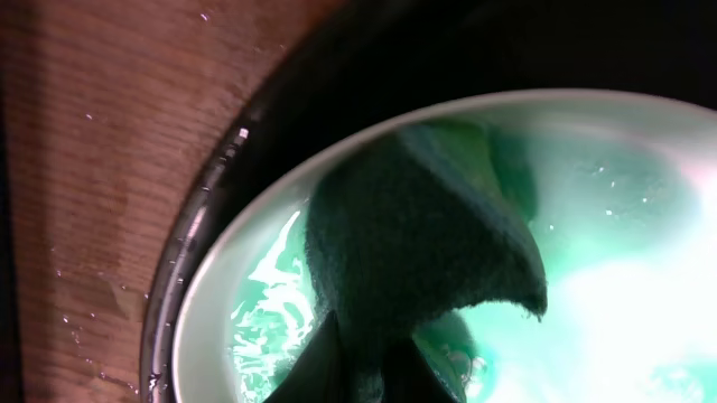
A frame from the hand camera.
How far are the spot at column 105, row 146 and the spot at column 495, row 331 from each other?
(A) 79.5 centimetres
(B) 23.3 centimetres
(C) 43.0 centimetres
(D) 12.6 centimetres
D
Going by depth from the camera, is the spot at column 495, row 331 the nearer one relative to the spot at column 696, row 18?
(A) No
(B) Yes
A
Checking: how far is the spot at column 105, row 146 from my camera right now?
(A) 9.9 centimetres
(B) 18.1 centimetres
A
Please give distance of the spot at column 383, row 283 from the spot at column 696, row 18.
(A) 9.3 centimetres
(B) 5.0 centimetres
A
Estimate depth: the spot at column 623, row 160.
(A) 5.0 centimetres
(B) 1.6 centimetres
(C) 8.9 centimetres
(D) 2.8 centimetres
C
